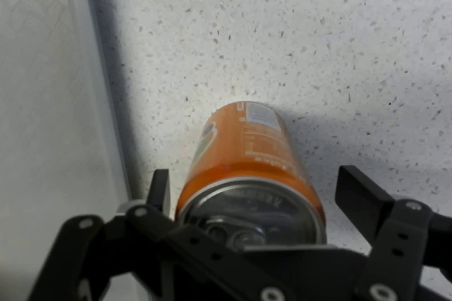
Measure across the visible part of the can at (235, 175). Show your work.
True span ≈ 4.8 cm
Edge pixels: (186, 180), (305, 170)
Apparent span = √((305 − 186)² + (180 − 170)²) = 119 px
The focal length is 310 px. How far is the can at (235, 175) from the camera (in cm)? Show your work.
Distance from the camera = focal length × true span / apparent span = 310 × 4.8 / 119 = 12.5 cm
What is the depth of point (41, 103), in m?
0.21
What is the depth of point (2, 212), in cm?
25.4
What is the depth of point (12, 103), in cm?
21.6
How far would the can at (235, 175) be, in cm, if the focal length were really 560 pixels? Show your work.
Distance from the camera = focal length × true span / apparent span = 560 × 4.8 / 119 = 22.6 cm
